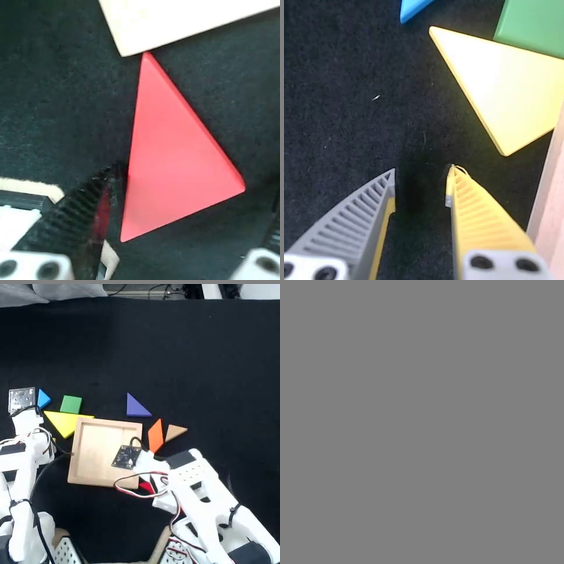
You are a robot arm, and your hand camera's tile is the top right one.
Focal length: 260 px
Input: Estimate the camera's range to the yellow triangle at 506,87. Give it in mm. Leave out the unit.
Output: 120
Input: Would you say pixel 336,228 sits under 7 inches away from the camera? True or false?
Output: True.
